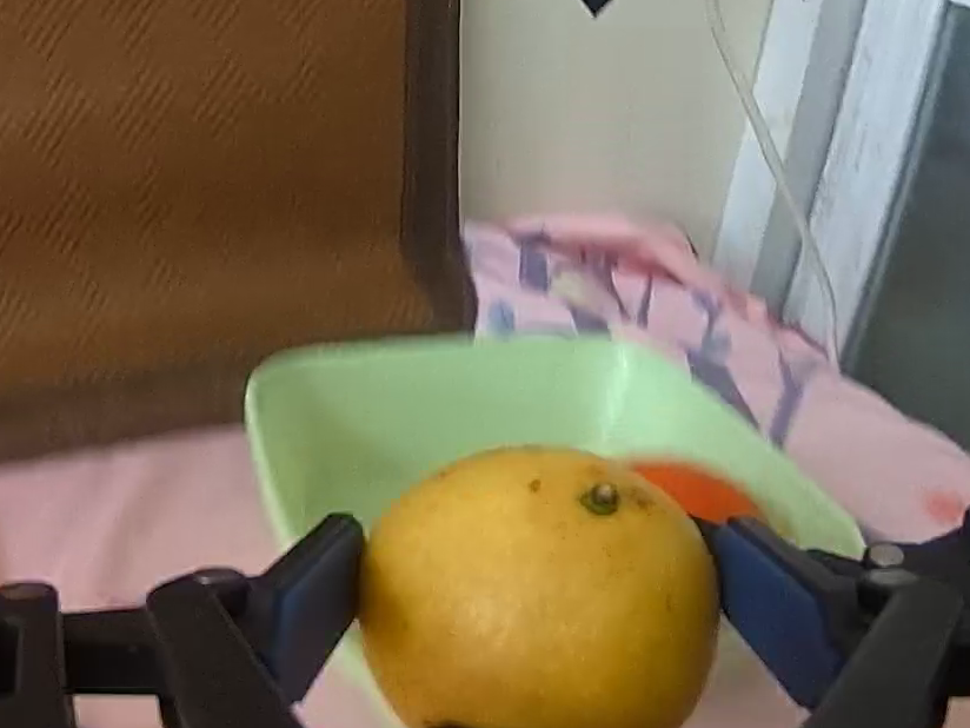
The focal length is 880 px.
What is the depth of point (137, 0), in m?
0.339
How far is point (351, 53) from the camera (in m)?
0.405
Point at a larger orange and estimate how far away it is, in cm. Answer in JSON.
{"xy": [535, 589], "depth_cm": 11.8}
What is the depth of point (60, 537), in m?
0.272
